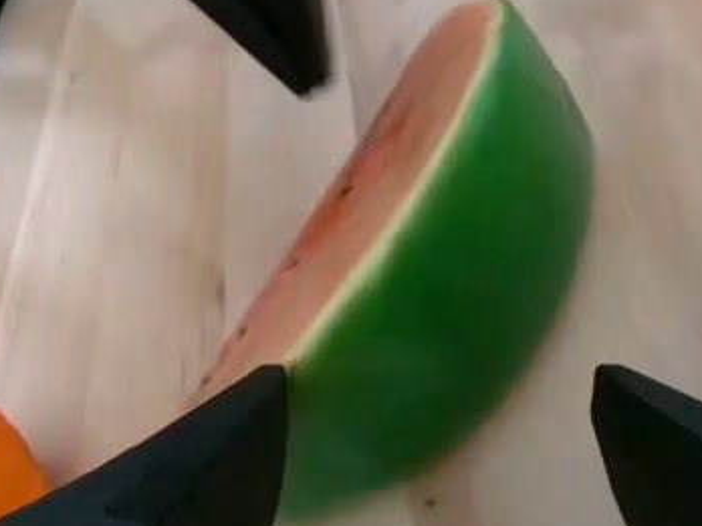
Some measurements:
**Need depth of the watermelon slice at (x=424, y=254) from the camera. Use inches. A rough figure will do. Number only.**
4

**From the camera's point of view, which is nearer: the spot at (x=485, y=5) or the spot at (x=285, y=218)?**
spot at (x=485, y=5)

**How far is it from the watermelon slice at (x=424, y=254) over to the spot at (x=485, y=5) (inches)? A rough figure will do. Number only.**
3

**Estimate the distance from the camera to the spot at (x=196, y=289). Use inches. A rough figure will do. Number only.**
8

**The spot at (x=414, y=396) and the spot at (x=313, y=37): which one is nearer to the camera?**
spot at (x=414, y=396)

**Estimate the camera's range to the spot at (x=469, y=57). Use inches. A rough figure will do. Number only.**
5

